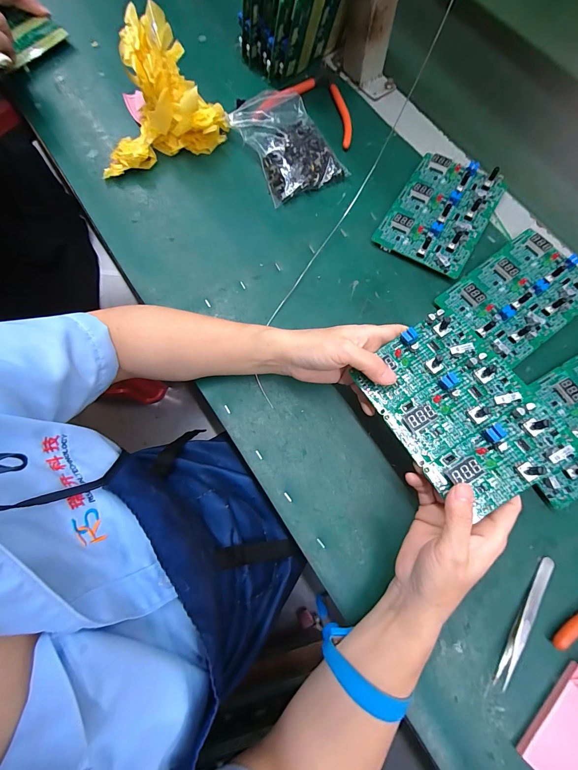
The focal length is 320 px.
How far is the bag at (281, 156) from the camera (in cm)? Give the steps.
Opposite edges: (260, 94), (314, 191)
Real size parallel to the image plane: about 14.2 cm
Apparent size = sqrt((314 - 260)^2 + (191 - 94)^2) = 111 px
Depth = focal length * real size / apparent size = 320 * 14.2 / 111 = 40.9 cm
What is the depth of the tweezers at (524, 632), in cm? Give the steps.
Opposite edges: (553, 560), (501, 691)
Real size parallel to the image plane: about 12.2 cm
Apparent size = sqrt((553 - 501)^2 + (691 - 560)^2) = 141 px
Depth = focal length * real size / apparent size = 320 * 12.2 / 141 = 27.7 cm
